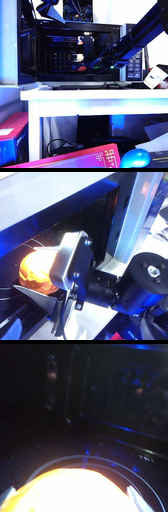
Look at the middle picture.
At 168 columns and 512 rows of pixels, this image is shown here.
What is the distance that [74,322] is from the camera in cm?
33.6

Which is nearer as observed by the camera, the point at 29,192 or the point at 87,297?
the point at 29,192

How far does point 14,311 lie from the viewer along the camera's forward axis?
0.30 m

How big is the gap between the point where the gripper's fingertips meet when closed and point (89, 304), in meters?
0.27

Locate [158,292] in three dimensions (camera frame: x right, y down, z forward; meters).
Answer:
(0.083, 0.040, 0.172)

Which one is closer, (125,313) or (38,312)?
(125,313)

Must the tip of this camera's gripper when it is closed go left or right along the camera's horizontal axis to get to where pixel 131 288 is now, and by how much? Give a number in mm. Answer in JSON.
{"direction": "right", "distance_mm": 62}

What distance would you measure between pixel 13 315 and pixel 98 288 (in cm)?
16.6

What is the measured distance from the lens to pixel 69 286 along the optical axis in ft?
0.59

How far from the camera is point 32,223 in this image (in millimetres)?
132

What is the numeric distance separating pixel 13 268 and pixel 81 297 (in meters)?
0.18

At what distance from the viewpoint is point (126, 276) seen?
0.661 ft

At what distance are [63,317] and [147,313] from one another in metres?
0.12

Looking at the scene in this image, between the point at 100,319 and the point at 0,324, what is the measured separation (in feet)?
0.62

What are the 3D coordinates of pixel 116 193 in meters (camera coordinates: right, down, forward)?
(0.048, -0.090, 0.227)

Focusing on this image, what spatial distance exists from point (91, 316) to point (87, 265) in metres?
0.18

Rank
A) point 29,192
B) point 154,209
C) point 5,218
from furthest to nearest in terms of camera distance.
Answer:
point 154,209 → point 29,192 → point 5,218

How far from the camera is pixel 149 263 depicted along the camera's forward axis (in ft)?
0.63

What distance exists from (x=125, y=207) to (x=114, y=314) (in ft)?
0.76

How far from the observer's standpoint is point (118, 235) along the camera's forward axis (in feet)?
1.08

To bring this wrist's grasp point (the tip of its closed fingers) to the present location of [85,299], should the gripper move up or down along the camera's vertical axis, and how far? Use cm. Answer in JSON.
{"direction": "down", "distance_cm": 3.1}

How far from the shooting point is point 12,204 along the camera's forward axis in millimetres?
135

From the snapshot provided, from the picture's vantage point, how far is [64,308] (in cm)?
22.9

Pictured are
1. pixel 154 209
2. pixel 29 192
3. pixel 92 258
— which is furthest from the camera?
pixel 154 209

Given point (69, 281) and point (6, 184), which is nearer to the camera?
point (6, 184)

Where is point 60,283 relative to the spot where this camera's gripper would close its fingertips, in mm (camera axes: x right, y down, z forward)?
(-22, -9, 74)

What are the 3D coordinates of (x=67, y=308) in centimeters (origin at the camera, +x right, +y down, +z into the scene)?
(-2.4, 7.8, 23.8)
